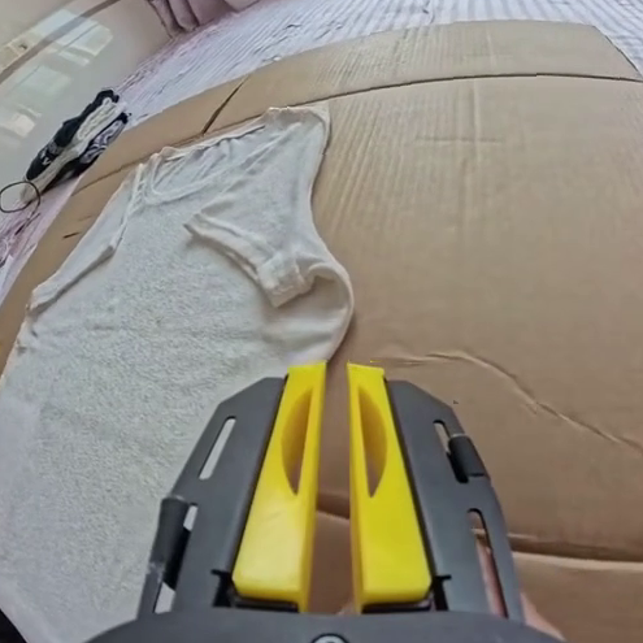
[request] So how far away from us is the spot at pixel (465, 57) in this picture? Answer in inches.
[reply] 23.5 in
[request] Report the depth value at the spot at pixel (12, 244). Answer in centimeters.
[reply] 124.4 cm
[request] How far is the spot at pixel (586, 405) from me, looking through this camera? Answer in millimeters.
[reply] 232 mm
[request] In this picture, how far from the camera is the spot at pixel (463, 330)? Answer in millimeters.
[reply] 307 mm
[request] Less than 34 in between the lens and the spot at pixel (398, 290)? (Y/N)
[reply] Y
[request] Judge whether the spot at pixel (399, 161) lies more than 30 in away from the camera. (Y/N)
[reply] N
